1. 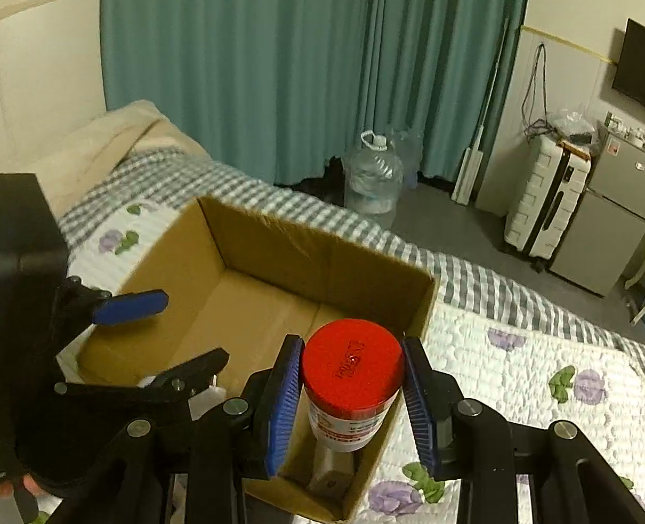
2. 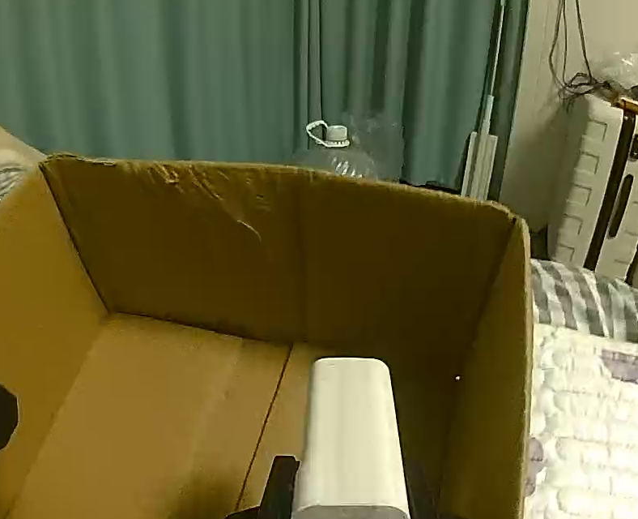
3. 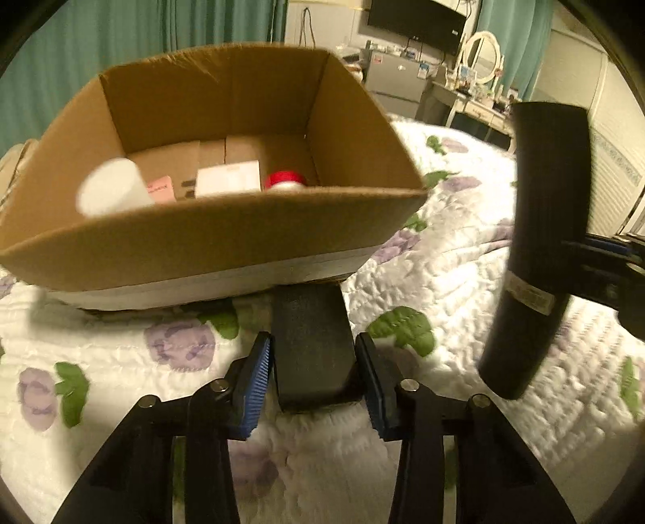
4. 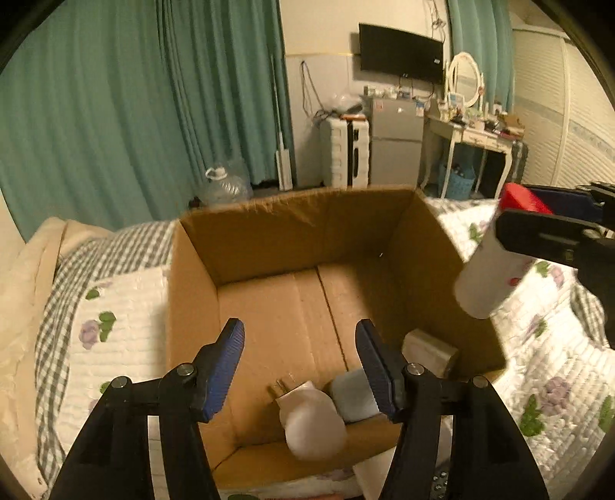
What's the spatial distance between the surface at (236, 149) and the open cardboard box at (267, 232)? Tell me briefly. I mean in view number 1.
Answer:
roughly 1244 millimeters
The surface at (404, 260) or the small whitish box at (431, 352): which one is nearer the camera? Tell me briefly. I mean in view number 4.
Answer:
The small whitish box at (431, 352) is the nearer one.
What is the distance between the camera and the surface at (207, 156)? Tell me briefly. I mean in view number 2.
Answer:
Roughly 1680 millimeters from the viewpoint.
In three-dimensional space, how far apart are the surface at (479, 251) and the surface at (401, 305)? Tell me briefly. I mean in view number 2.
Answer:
Somewhere around 48 millimeters.
